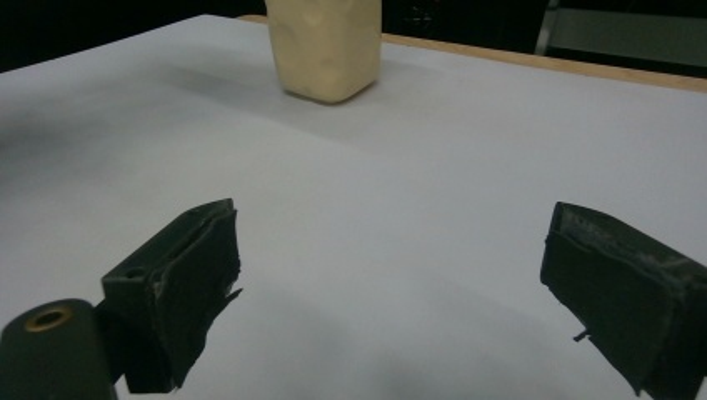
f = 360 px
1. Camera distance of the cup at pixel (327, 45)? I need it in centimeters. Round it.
Approximately 30 centimetres.
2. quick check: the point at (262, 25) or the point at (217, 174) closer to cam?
The point at (217, 174) is the nearer one.
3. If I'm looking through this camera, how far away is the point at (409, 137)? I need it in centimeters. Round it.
I'd estimate 29 centimetres.
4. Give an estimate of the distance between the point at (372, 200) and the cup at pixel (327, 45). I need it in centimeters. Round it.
They're about 15 centimetres apart.
